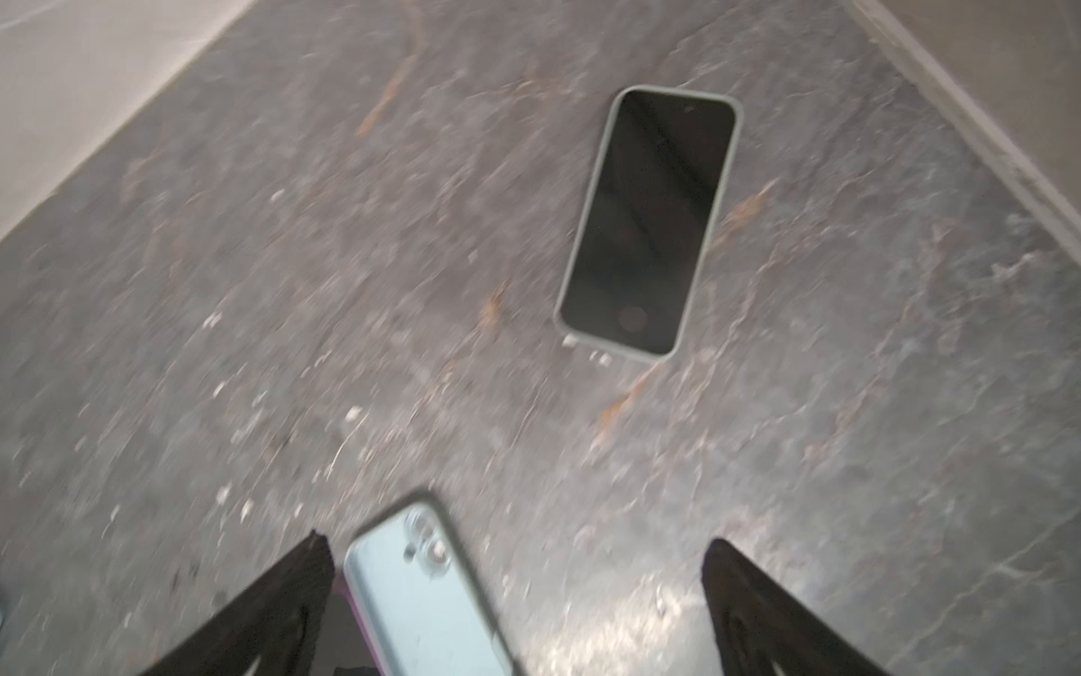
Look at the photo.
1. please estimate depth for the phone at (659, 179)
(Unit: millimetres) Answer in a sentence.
The camera sees the phone at (659, 179) at a depth of 227 millimetres.
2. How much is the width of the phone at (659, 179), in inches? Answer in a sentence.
The phone at (659, 179) has a width of 2.9 inches.
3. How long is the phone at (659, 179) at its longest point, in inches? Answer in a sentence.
Measured along its longest side, the phone at (659, 179) is about 6.0 inches.
